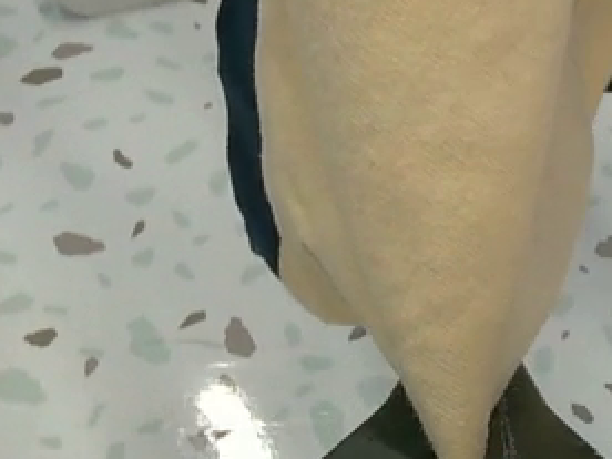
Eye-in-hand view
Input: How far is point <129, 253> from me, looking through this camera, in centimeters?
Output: It's about 41.2 centimeters away.
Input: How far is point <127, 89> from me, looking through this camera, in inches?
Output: Roughly 18.9 inches from the viewpoint.
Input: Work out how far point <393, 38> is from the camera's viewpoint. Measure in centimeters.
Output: Its depth is about 8.3 centimeters.
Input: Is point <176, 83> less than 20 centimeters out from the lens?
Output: no
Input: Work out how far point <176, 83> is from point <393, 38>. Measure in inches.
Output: About 16.1 inches apart.
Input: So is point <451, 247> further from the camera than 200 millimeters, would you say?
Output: no
